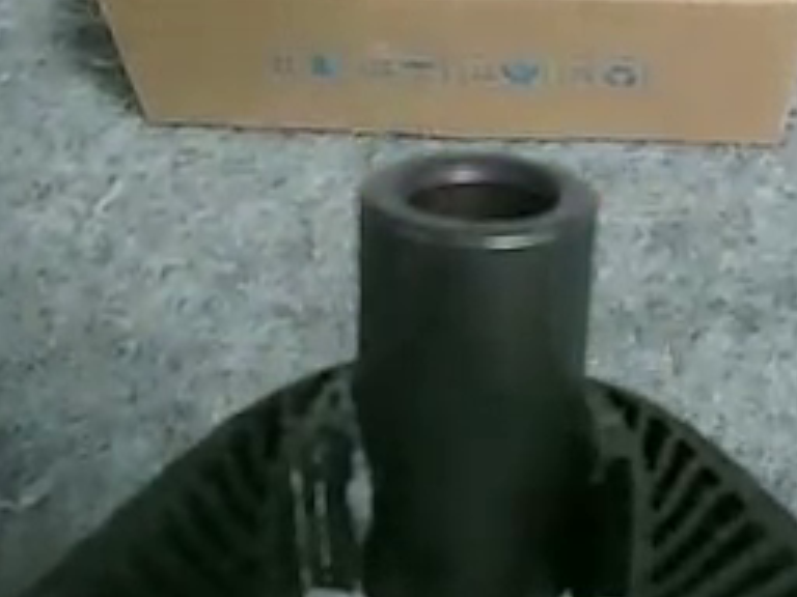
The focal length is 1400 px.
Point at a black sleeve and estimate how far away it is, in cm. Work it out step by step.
Pixel: (471, 390)
Opposite edges: (353, 391), (586, 391)
Size in pixels = 586 - 353 = 233 px
True size ~ 1.8 cm
Distance from the camera = focal length * true size / size in pixels = 1400 * 1.8 / 233 = 10.8 cm
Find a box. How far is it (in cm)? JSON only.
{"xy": [452, 60], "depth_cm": 30.9}
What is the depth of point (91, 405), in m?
0.289
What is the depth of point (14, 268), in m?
0.310
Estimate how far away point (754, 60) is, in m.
0.305
